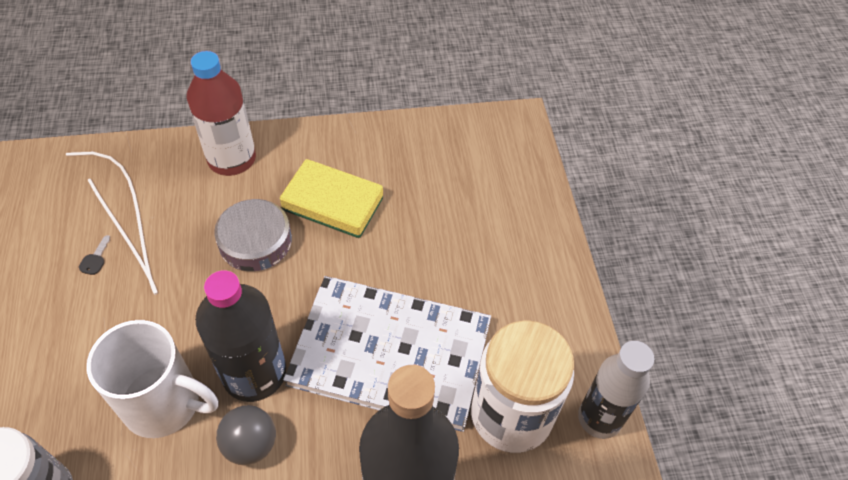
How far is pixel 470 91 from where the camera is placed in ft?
6.24

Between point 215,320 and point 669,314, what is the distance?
3.685 ft

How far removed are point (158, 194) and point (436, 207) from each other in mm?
344

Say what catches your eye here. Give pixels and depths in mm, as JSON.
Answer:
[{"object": "book", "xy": [384, 340], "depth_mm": 812}]

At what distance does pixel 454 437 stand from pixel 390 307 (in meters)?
0.28

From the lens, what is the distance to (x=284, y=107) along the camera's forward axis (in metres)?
1.85

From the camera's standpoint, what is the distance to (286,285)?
2.837 ft

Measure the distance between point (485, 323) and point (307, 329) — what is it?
194 millimetres

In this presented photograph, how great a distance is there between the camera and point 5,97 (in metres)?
1.84

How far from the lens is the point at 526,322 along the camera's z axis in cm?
69.6

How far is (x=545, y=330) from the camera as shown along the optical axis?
2.269 ft

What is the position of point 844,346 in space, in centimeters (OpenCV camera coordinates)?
(84.8, 21.5, 152.4)

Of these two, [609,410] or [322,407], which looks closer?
[609,410]

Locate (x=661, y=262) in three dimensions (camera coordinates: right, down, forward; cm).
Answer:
(51.1, 4.8, 162.6)

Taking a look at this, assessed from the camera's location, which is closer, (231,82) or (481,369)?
(481,369)

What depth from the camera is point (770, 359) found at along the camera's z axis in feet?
4.93

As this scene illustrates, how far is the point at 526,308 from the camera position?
2.812 ft

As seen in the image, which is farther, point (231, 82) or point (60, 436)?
point (231, 82)
